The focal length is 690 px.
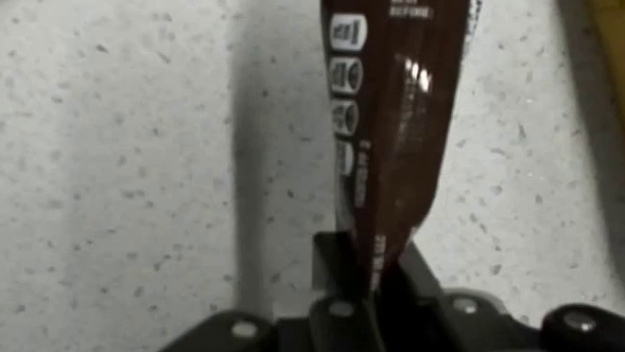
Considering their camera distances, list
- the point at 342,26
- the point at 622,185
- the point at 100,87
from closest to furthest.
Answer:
the point at 342,26 → the point at 100,87 → the point at 622,185

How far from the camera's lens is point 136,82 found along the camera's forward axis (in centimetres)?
19.0

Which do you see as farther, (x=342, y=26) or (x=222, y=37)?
(x=222, y=37)

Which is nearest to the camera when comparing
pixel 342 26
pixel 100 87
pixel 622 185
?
pixel 342 26

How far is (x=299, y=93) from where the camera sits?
0.195 meters

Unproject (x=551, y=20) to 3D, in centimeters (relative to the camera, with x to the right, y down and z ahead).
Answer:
(6.4, -4.2, 19.7)

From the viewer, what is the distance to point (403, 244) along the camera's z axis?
0.148 metres

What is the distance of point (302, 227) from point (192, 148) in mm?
40

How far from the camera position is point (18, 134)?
0.190 m

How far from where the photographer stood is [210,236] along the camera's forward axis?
0.202 meters

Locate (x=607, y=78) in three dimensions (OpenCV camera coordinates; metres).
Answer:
(0.081, -0.027, 0.202)

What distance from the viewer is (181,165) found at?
0.197 metres

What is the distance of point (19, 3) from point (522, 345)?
151 mm

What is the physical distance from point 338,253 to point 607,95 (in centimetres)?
10.0

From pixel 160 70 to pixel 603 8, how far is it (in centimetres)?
11.7

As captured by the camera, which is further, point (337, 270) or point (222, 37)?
point (222, 37)

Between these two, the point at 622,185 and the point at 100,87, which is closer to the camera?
the point at 100,87

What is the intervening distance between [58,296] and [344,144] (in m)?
0.110

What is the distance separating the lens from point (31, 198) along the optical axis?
0.195 meters

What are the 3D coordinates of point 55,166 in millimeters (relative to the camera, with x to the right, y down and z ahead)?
(-74, -3, 193)

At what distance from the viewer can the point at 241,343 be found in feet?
0.380

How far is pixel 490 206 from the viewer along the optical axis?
208mm
